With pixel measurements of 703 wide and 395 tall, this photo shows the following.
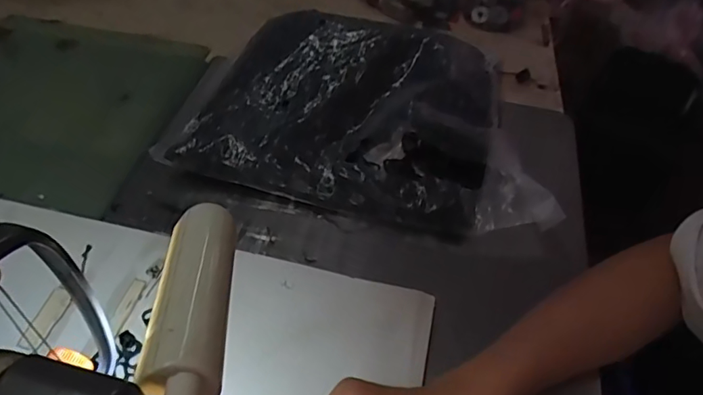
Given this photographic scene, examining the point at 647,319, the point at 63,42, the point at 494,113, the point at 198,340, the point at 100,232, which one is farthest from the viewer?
the point at 63,42

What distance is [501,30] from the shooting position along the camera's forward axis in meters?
0.70

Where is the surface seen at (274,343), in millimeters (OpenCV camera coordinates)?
(-57, 108, 377)

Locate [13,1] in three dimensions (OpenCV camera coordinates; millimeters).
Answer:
(-430, -249, 652)

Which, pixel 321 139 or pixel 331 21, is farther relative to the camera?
pixel 331 21

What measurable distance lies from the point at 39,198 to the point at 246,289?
210 mm

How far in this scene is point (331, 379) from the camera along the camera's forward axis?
369 millimetres

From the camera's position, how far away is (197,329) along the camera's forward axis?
0.15m

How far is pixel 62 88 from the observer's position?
0.53 m

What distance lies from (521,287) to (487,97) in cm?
19.9

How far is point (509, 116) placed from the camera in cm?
52.4

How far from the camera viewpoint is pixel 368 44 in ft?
1.74

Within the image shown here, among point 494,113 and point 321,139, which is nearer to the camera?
point 321,139

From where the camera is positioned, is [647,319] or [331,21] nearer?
[647,319]

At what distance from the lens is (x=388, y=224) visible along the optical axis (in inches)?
17.40

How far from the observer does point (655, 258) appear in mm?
373

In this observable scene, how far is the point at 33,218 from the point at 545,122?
494mm

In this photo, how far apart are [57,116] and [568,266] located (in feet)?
1.65

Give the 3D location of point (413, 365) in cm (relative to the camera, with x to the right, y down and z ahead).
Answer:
(4.6, 12.3, 37.3)

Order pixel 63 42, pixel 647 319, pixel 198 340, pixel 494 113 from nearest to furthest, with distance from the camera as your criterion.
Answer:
pixel 198 340 < pixel 647 319 < pixel 494 113 < pixel 63 42

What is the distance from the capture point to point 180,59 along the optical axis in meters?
0.57

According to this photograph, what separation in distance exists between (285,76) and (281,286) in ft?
0.69

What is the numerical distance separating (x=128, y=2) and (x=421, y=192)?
494mm
